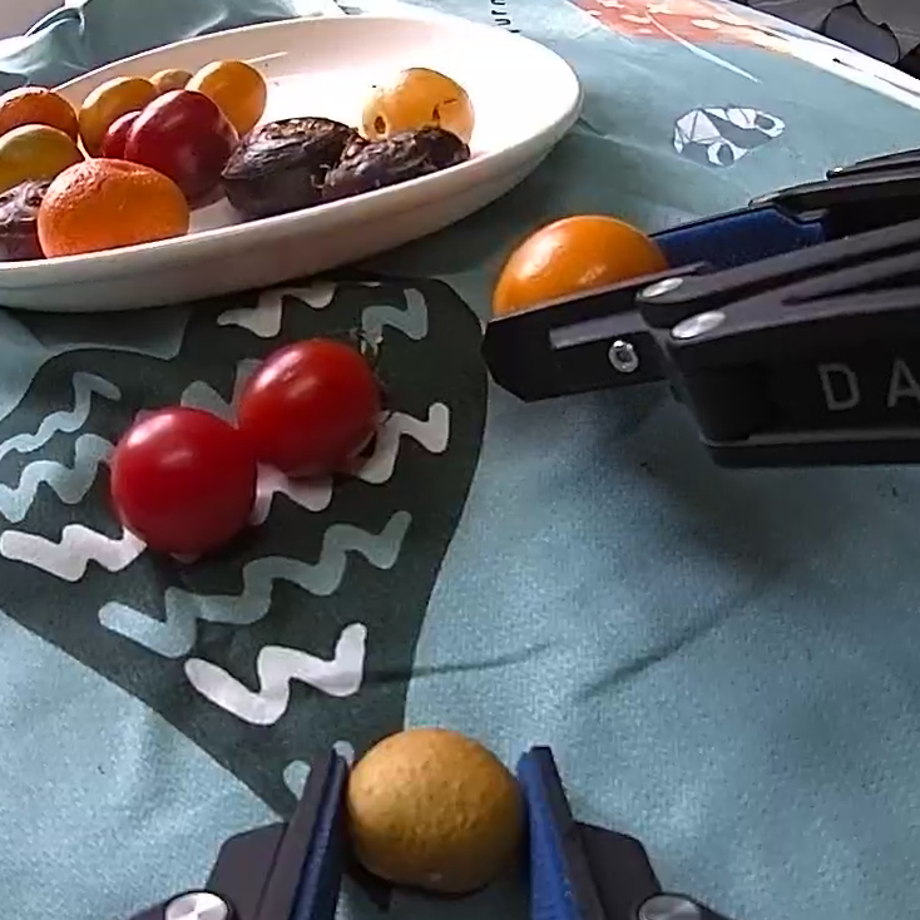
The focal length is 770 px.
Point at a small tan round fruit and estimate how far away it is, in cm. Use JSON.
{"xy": [433, 810], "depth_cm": 10.4}
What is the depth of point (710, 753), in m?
0.129
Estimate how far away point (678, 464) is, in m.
0.169
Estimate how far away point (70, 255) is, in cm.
18.0
